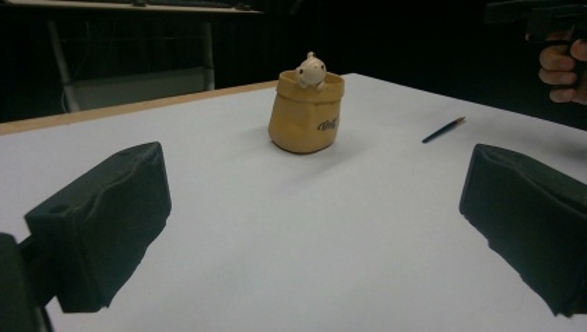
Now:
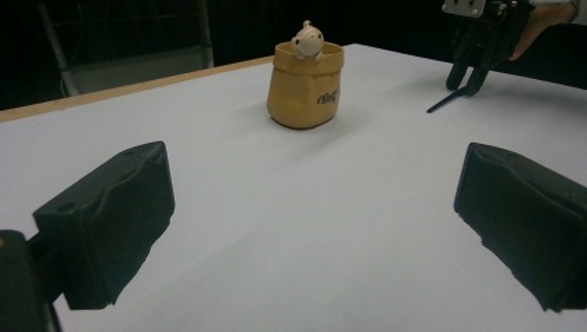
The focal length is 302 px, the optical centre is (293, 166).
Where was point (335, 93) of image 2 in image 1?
[335, 120]
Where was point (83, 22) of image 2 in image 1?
[90, 40]
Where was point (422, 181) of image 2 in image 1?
[418, 210]
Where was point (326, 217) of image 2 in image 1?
[324, 242]
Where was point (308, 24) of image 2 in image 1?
[311, 55]
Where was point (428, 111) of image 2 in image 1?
[423, 141]
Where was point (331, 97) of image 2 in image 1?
[331, 124]
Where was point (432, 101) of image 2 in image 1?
[428, 132]
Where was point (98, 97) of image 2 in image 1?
[103, 114]
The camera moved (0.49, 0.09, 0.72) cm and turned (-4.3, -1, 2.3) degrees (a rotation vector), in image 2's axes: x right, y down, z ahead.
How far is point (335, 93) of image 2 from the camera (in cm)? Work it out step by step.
Same point in image 1: (335, 120)
Lens distortion: small
Without the rotation = (335, 120) rotated by (4.3, 1, -2.3) degrees = (339, 95)
Shift in x = 339 - 335 = 4 px, too small to triangulate
Depth by eye ≈ 32.8 cm
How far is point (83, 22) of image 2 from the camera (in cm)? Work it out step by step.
Same point in image 1: (90, 40)
Lens distortion: small
Without the rotation = (90, 40) rotated by (4.3, 1, -2.3) degrees = (85, 23)
Shift in x = 85 - 83 = 2 px, too small to triangulate
Depth by eye ≈ 149.0 cm
